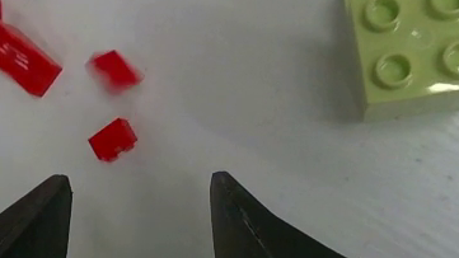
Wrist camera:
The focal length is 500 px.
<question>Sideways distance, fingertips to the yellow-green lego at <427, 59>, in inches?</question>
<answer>Right: 2.9 inches.</answer>
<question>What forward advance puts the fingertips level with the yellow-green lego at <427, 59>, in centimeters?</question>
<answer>1.2 centimeters.</answer>
